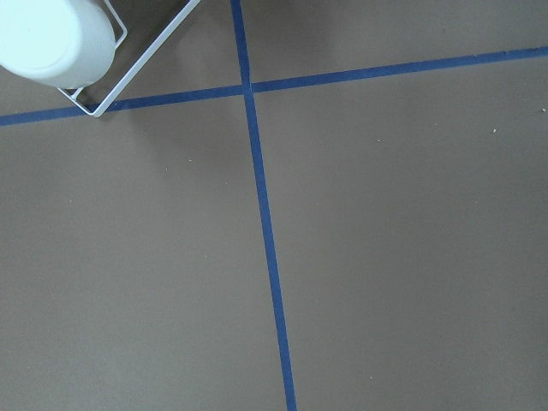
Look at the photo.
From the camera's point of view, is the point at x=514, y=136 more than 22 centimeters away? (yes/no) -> yes
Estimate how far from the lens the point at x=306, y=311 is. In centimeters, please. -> about 41.6 centimeters
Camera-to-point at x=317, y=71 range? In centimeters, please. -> about 39.9 centimeters
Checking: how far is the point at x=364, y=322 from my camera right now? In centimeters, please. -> about 41.9 centimeters
